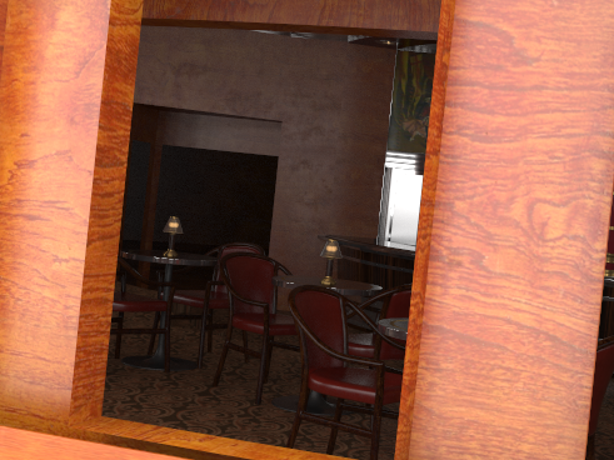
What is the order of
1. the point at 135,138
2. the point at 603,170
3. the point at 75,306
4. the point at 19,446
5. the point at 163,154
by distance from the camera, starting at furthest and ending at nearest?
the point at 163,154
the point at 135,138
the point at 75,306
the point at 19,446
the point at 603,170

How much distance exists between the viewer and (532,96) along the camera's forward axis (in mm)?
2610

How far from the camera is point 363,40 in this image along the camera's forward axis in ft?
45.6

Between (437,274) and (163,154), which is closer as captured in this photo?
(437,274)

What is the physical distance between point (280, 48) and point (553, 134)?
12013 millimetres

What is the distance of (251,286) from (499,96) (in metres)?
4.40

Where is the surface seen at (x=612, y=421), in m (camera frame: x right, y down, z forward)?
(1.89, 1.19, 6.79)

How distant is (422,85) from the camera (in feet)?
47.5

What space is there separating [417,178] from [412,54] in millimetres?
1640

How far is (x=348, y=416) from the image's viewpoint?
6245 mm

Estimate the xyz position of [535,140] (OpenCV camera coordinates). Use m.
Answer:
(0.55, -0.21, 2.61)

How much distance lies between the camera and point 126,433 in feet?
9.24

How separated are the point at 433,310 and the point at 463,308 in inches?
2.9

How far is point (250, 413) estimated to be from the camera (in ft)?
20.1

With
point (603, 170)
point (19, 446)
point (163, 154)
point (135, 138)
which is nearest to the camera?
point (603, 170)

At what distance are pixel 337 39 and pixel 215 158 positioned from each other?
13055mm

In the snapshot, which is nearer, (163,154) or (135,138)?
(135,138)

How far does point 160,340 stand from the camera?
24.2 feet

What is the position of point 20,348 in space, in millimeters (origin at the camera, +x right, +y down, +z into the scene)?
(-770, 318, 3069)

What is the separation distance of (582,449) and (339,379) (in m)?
2.31

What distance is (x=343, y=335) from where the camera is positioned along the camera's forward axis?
17.0 feet

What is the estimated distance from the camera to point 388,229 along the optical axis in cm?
1480

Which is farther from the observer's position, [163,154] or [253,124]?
[163,154]
